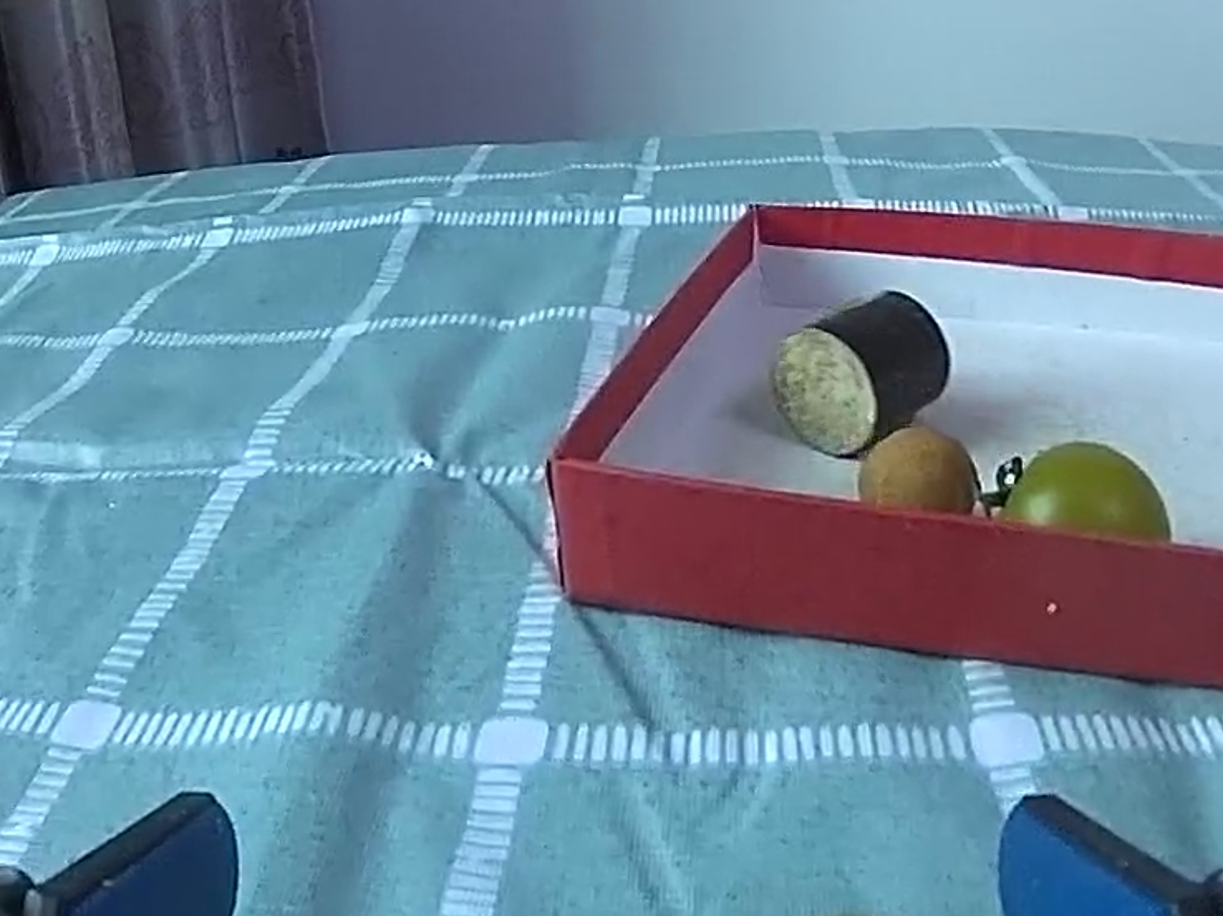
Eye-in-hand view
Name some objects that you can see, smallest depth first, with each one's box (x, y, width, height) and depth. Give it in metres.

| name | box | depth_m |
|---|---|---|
| green tomato | [1003, 441, 169, 101] | 0.232 |
| brown round fruit | [857, 424, 122, 91] | 0.261 |

